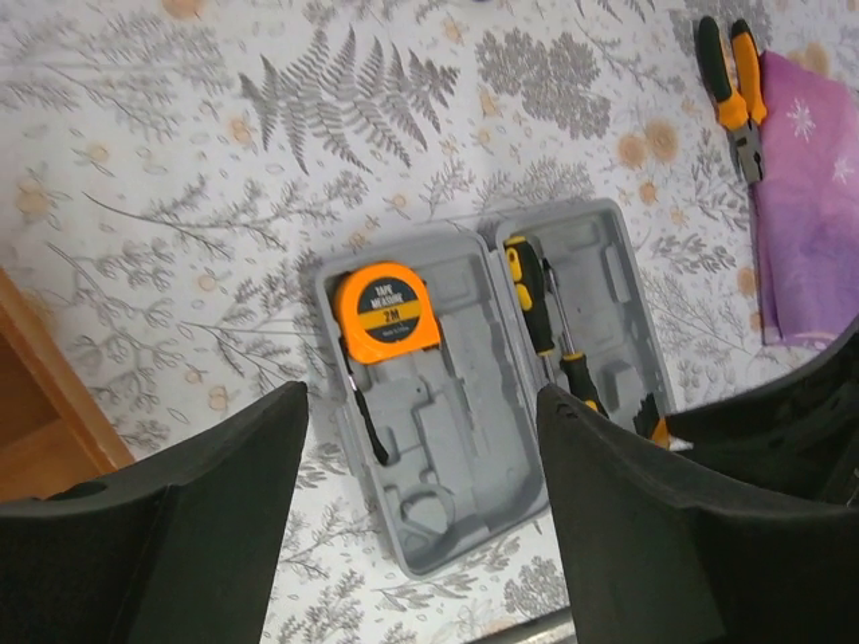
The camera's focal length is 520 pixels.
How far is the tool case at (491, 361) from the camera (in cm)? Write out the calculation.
Actual size ~ 19.9 cm
Opposite edges: (455, 232), (534, 516)
Size in pixels = sqrt((534 - 455)**2 + (516 - 232)**2) = 295 px
Depth = focal length * actual size / size in pixels = 520 * 19.9 / 295 = 35.1 cm
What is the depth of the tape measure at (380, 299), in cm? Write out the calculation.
Actual size ~ 5.7 cm
Opposite edges: (370, 265), (397, 356)
Size in pixels = sqrt((397 - 370)**2 + (356 - 265)**2) = 95 px
Depth = focal length * actual size / size in pixels = 520 * 5.7 / 95 = 31.2 cm
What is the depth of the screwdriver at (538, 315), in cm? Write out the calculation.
Actual size ~ 10.3 cm
Opposite edges: (517, 236), (554, 375)
Size in pixels = sqrt((554 - 517)**2 + (375 - 236)**2) = 144 px
Depth = focal length * actual size / size in pixels = 520 * 10.3 / 144 = 37.2 cm
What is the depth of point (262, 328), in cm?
31.2
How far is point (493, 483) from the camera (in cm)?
35.9
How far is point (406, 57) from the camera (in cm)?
36.5
